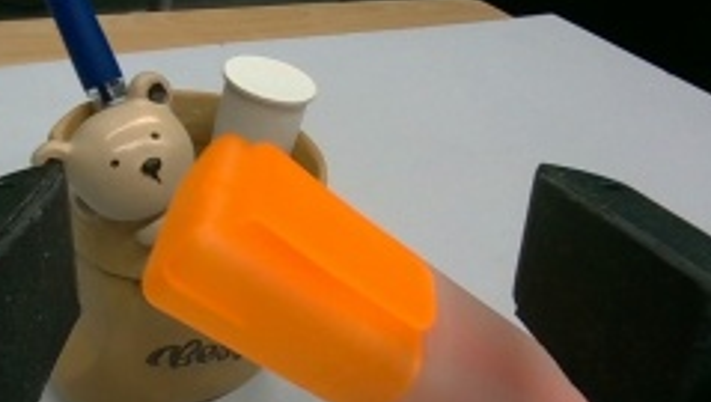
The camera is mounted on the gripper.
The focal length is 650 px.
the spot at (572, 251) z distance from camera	96 millimeters
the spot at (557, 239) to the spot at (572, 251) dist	3 millimeters
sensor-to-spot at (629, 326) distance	86 millimeters
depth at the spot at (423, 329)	90 millimeters
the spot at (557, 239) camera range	99 millimeters
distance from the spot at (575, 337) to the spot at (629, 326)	12 millimeters
